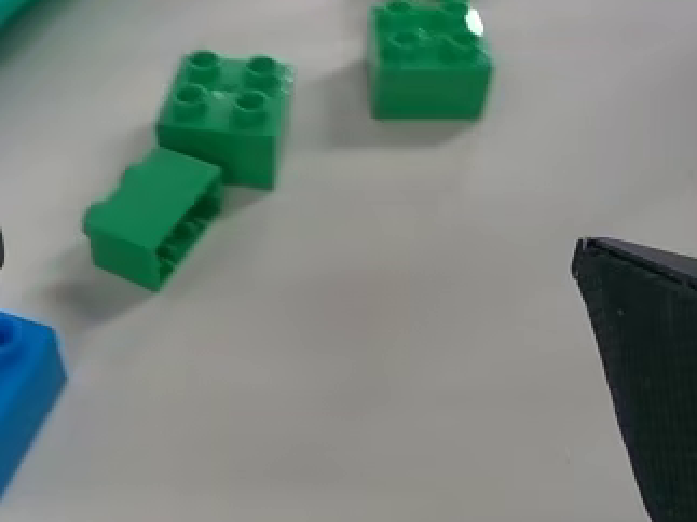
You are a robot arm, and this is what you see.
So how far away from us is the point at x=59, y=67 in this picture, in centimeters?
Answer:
26.1 centimeters.
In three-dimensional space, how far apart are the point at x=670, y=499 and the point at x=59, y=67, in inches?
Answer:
9.0 inches.
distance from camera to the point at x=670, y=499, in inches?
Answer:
3.5 inches.
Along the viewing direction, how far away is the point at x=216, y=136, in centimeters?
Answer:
21.9 centimeters.
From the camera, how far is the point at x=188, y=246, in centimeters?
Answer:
21.1 centimeters.
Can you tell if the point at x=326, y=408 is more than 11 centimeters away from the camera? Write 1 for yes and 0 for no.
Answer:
1
